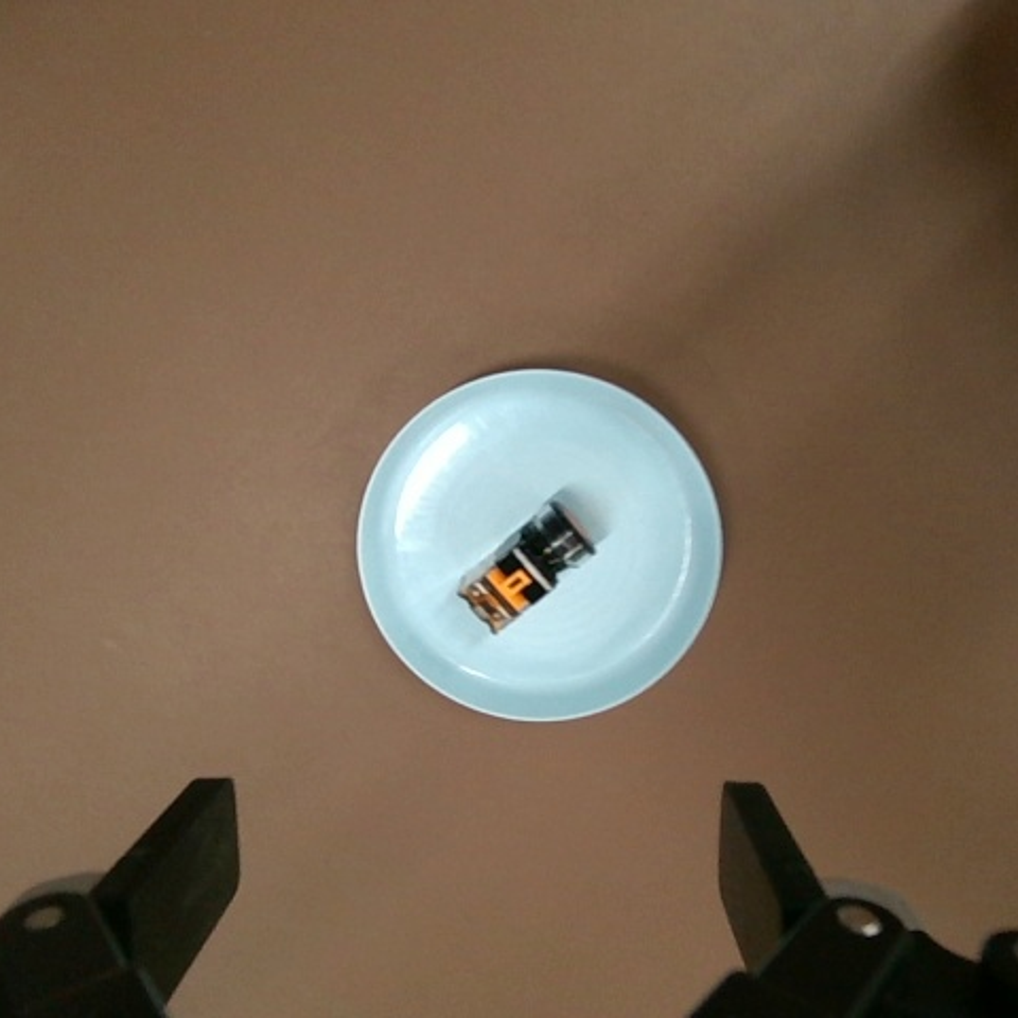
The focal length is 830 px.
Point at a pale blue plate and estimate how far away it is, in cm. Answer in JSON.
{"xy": [512, 440], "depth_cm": 42.2}
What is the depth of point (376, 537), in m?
0.426
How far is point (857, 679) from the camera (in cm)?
44.9
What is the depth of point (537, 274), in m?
0.408
